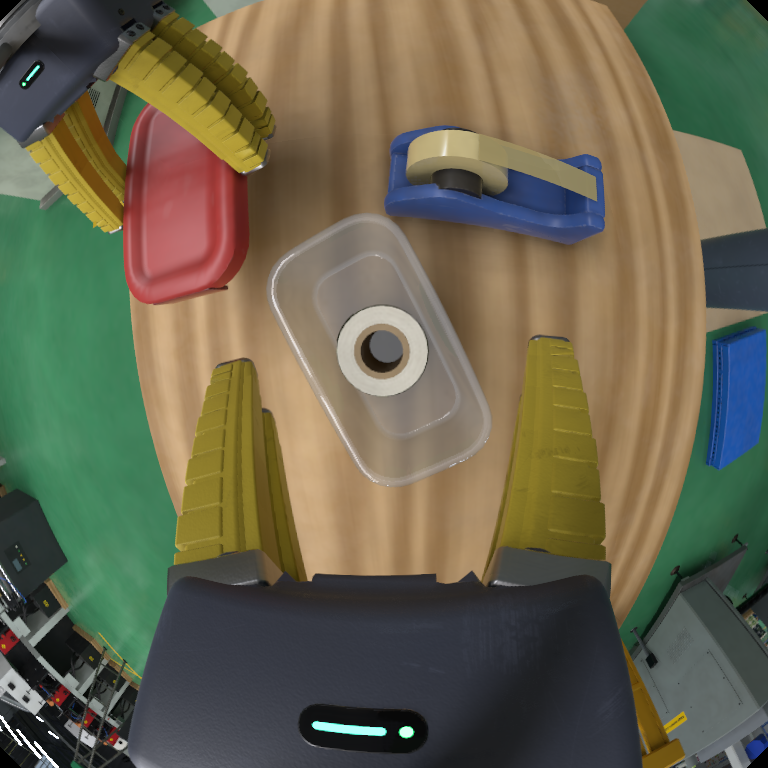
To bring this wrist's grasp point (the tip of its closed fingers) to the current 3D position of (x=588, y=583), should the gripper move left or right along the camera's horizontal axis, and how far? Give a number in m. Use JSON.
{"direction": "right", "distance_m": 0.033}

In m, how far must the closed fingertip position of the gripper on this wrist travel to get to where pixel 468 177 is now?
0.133

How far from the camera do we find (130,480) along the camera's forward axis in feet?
3.922

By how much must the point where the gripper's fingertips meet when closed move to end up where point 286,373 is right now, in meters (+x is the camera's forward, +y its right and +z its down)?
(0.103, -0.082, -0.009)

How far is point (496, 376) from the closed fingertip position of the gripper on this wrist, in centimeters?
12.2

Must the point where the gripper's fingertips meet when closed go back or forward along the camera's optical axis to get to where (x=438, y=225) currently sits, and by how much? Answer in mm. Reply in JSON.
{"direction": "forward", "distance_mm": 69}

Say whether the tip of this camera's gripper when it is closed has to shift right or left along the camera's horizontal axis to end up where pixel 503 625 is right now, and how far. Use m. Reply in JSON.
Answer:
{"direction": "right", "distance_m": 0.016}

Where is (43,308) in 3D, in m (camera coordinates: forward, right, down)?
(1.062, -2.011, -0.446)

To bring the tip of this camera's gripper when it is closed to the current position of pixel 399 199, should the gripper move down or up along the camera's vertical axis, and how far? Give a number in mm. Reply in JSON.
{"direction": "up", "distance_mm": 119}

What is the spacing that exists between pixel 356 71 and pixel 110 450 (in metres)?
1.795

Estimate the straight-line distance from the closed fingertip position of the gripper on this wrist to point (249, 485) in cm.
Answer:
8.5

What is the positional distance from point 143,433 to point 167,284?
137.3 centimetres

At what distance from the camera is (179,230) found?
15.0 centimetres

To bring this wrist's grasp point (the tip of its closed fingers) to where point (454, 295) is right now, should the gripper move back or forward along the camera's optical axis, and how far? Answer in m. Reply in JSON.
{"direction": "forward", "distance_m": 0.079}

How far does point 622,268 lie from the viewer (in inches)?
8.12

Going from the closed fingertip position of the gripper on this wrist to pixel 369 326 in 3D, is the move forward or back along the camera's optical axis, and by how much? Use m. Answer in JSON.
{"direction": "forward", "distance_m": 0.041}

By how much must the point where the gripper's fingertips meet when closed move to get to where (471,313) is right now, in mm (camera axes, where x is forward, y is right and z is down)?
(81, 62, -53)

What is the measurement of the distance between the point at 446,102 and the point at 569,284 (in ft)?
0.608

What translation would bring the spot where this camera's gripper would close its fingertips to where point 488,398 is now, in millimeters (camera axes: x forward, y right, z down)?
(93, 78, 11)

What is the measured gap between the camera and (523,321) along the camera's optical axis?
225 millimetres
